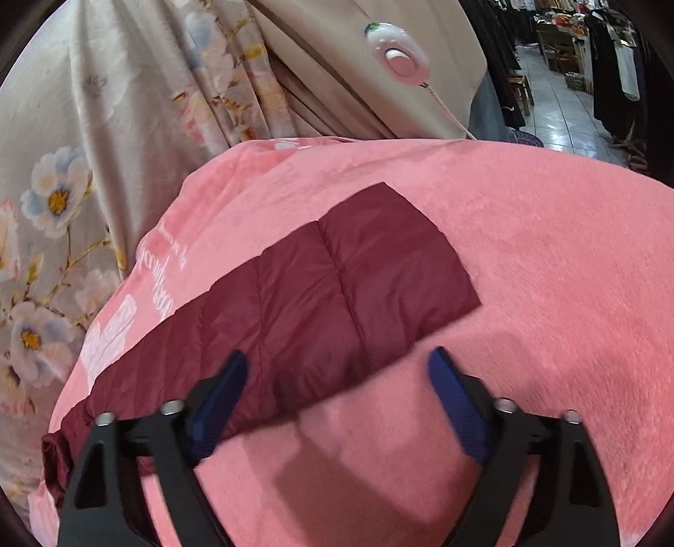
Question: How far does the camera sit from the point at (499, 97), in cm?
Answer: Close to 54.5 cm.

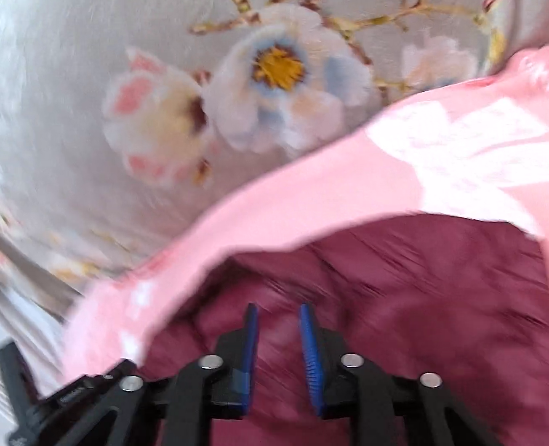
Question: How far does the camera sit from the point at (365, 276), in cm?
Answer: Close to 18.0 cm.

